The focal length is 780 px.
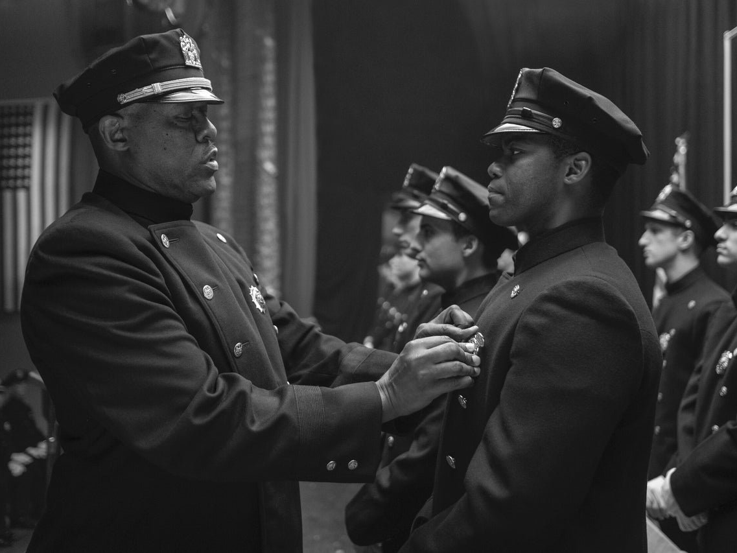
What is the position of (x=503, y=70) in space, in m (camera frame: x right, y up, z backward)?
(1.26, 1.92, -7.31)

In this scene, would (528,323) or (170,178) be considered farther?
(170,178)

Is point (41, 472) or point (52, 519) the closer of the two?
point (52, 519)

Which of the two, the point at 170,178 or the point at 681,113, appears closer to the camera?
the point at 170,178

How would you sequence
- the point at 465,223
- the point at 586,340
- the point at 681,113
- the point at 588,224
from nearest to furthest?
the point at 586,340 → the point at 588,224 → the point at 465,223 → the point at 681,113

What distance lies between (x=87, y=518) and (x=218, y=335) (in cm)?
47

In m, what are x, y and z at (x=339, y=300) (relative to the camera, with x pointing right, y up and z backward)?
(-0.32, -0.27, -8.73)

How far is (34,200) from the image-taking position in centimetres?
351

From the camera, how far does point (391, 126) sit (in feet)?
27.0

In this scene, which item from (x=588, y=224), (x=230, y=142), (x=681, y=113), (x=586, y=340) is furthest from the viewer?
(x=230, y=142)

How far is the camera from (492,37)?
291 inches

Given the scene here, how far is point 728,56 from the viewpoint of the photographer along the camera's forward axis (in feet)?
15.0

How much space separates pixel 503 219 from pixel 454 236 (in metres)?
1.22

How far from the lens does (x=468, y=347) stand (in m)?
1.65

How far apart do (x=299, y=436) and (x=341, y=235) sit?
7.20 metres

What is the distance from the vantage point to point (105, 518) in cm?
166

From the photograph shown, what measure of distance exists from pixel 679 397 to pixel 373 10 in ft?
18.6

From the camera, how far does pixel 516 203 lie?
174 cm

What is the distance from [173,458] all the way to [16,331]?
6.75 ft

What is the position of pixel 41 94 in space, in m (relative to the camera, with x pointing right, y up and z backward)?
(-1.48, 0.83, -3.54)

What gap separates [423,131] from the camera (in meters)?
7.98

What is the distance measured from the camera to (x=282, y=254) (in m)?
8.71

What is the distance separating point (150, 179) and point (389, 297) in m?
5.17
